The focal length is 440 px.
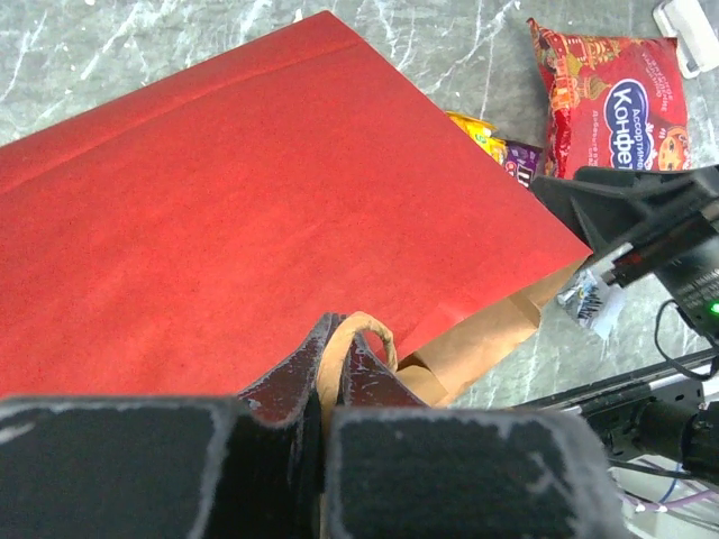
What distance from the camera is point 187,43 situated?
38.4 cm

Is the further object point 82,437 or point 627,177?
point 627,177

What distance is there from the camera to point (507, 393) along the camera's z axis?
48.1 centimetres

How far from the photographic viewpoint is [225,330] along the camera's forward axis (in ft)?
0.568

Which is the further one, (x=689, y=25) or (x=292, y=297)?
(x=689, y=25)

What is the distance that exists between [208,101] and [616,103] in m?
0.415

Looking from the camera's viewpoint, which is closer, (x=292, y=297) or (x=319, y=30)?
(x=292, y=297)

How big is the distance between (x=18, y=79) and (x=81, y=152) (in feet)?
0.570

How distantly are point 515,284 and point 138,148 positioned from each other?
0.685 feet

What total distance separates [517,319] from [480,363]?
42 mm

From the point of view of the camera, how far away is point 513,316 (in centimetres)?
31.6

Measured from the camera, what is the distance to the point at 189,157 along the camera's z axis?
0.770 ft

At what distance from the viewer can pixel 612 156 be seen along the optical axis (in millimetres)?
461

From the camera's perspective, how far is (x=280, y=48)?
297 mm

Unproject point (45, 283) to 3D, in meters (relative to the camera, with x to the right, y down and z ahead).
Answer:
(-0.141, 0.005, 0.197)

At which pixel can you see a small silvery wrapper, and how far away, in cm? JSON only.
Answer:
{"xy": [592, 301], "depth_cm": 49.1}

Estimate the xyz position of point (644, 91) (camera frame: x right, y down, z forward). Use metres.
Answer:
(0.307, -0.194, 0.465)

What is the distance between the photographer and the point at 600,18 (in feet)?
1.767
